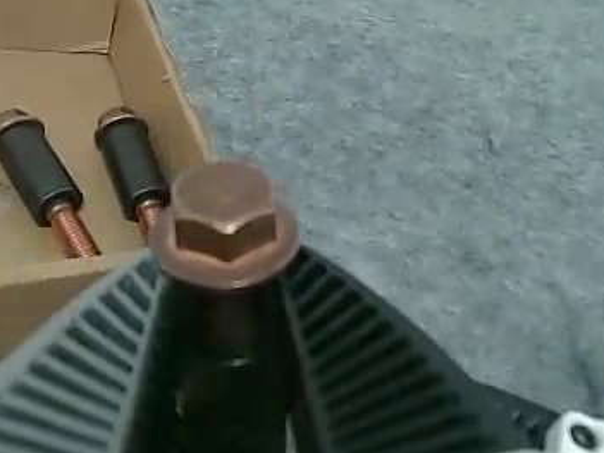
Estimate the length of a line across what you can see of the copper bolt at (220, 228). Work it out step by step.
True size ≈ 1.9 cm
Opposite edges: (163, 270), (274, 191)
Size in the image = √((274 - 163)² + (270 - 191)²) = 136 px
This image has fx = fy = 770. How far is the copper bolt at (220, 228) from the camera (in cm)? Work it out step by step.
Distance = focal length × true size / size in the image = 770 × 1.9 / 136 = 10.8 cm
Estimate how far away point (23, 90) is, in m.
0.33
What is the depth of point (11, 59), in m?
0.34
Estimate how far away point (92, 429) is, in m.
0.09
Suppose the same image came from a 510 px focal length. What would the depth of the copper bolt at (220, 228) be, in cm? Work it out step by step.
Distance = focal length × true size / size in the image = 510 × 1.9 / 136 = 7.1 cm
